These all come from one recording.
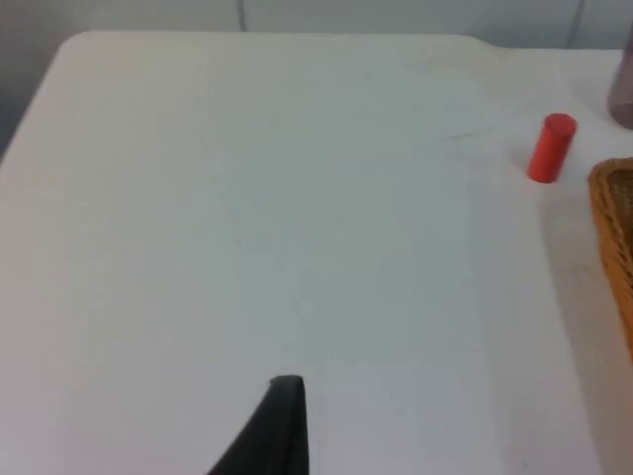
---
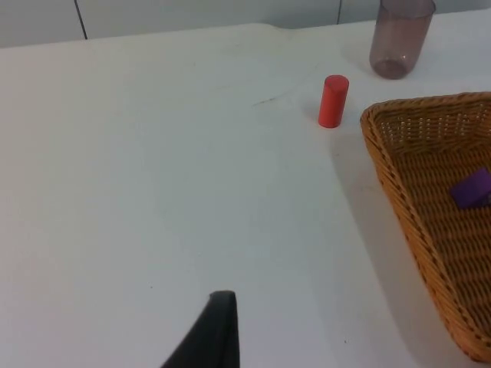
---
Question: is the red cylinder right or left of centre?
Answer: Right

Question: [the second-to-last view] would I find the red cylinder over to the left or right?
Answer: Right

